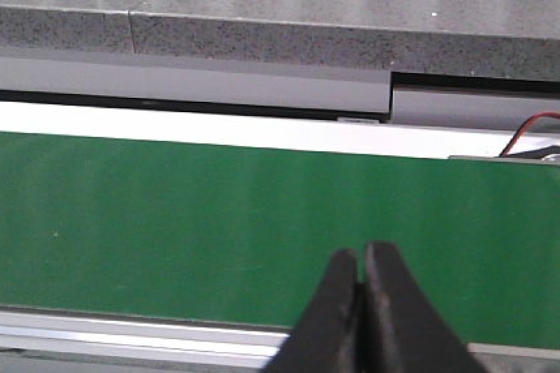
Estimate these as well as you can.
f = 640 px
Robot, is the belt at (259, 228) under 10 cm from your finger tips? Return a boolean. False
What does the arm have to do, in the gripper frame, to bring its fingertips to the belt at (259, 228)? Left by 5.4 cm / down by 9.4 cm / forward by 18.6 cm
